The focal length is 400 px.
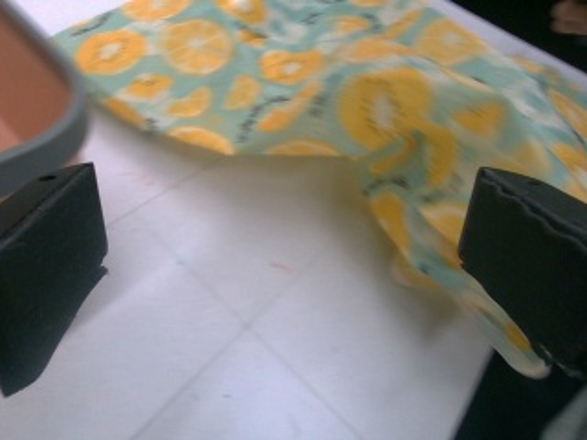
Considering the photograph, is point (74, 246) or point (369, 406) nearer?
point (74, 246)

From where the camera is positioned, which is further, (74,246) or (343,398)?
(343,398)

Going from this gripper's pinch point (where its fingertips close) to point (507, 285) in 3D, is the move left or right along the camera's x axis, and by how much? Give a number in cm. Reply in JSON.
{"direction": "right", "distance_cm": 4.7}

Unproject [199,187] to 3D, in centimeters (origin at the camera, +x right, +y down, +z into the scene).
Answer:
(-6.0, -2.0, 24.5)

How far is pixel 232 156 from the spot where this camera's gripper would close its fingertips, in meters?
0.171

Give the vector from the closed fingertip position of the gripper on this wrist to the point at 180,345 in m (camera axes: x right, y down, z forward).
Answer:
(-0.049, 0.065, 0.078)

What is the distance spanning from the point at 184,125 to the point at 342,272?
0.133m

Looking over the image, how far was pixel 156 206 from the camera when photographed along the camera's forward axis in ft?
0.747

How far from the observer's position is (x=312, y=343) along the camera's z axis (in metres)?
0.208

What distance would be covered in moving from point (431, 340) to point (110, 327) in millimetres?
172

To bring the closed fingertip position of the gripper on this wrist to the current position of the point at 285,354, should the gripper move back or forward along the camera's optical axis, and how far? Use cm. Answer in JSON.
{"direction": "forward", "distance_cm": 9.2}

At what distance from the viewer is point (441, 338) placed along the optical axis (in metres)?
0.234

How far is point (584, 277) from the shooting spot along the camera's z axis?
6.7 centimetres

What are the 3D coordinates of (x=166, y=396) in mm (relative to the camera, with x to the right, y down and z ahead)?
(-56, 78, 170)

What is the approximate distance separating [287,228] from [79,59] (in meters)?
0.181

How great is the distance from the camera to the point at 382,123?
21.6 centimetres

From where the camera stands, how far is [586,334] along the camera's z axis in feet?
0.220

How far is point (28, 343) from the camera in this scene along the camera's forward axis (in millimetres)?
63

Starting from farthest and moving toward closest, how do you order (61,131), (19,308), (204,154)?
(204,154) → (61,131) → (19,308)

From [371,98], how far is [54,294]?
0.186 m

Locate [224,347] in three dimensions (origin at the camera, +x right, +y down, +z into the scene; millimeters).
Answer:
(-34, 62, 192)

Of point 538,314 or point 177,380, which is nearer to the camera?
point 538,314

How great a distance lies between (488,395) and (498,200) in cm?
17.9

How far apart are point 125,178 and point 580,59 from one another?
0.535 meters

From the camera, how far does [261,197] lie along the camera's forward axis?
0.256 metres

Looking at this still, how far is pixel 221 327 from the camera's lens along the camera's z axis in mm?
197

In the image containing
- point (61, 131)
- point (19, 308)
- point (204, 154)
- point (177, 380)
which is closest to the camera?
point (19, 308)
